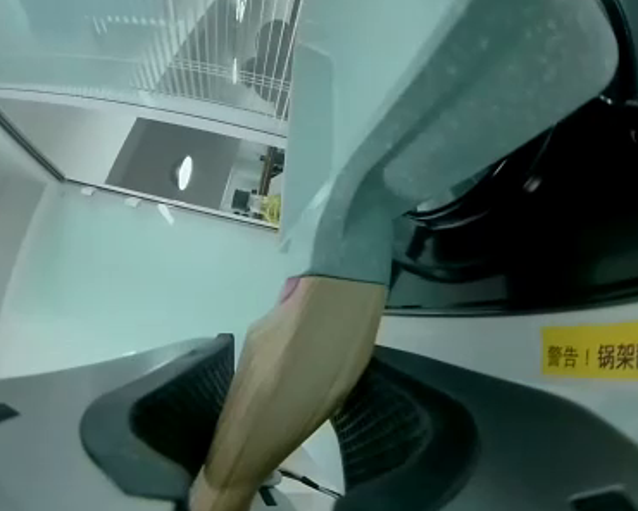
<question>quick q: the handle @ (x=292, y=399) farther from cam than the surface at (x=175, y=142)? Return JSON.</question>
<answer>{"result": false}</answer>
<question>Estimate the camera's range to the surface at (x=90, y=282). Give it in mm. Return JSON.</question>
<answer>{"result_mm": 1229}</answer>
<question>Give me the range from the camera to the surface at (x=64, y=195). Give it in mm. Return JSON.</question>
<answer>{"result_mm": 1192}</answer>
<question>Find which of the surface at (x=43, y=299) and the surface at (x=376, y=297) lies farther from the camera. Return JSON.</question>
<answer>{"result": "surface at (x=43, y=299)"}</answer>
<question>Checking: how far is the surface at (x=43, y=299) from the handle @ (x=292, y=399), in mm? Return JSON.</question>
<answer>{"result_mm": 1987}</answer>
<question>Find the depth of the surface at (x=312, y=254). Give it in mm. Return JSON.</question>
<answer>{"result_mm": 74}</answer>
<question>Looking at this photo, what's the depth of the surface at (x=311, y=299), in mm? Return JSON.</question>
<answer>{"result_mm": 75}</answer>
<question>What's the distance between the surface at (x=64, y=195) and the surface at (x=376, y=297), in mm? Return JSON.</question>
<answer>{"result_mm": 2040}</answer>
